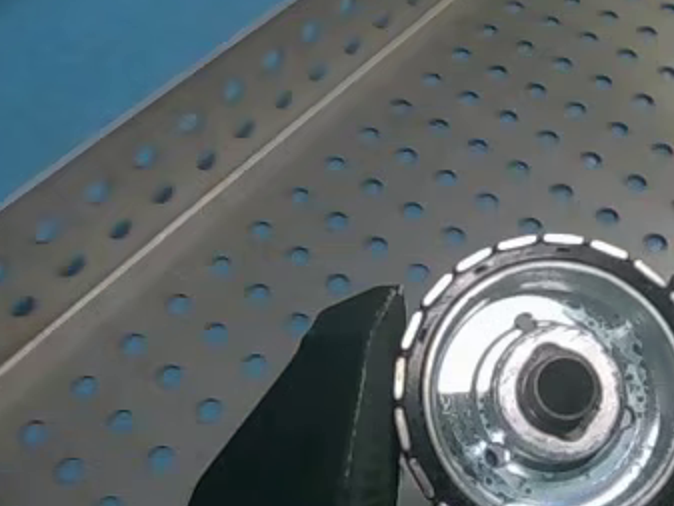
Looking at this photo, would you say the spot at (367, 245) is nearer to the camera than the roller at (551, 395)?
no
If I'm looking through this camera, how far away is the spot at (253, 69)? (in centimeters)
around 21.3 cm
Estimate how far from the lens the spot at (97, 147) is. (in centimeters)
around 19.4 cm
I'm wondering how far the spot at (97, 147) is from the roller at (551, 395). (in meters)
around 0.137 m
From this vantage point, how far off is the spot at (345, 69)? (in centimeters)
around 23.8 cm
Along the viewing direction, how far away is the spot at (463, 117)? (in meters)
around 0.229 m
